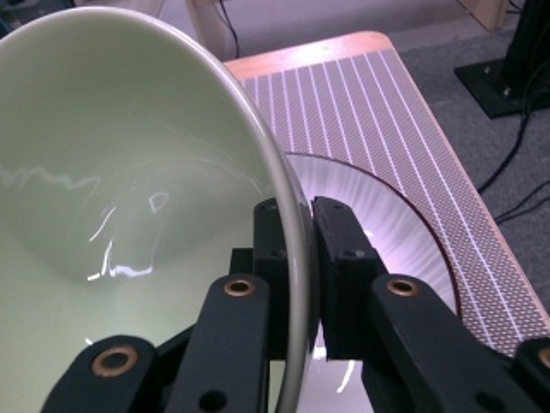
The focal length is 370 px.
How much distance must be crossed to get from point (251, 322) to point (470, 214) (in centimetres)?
19.0

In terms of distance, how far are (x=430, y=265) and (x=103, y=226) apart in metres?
0.153

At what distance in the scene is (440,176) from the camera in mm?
235

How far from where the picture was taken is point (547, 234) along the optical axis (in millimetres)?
902

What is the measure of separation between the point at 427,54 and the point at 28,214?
1.615 metres

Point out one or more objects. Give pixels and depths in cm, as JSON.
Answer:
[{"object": "striped mat", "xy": [387, 104], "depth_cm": 29.2}, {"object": "grey plate", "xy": [396, 224], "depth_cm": 19.1}, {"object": "pale green bowl", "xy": [95, 215], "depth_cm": 17.5}]

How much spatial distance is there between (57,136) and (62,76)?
0.034m

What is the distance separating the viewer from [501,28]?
1493mm

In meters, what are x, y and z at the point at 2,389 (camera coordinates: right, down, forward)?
(-0.106, 0.071, 0.143)

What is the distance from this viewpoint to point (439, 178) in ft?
0.771

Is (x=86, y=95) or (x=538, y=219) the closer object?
(x=86, y=95)

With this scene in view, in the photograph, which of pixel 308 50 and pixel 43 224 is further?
pixel 308 50

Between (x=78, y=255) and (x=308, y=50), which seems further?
(x=308, y=50)

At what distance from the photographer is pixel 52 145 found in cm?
16.4

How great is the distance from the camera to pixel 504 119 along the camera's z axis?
1.174m

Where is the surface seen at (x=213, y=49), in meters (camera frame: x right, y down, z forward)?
(-0.256, -0.658, 1.555)

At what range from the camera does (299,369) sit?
0.072m

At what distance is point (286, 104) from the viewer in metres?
0.315
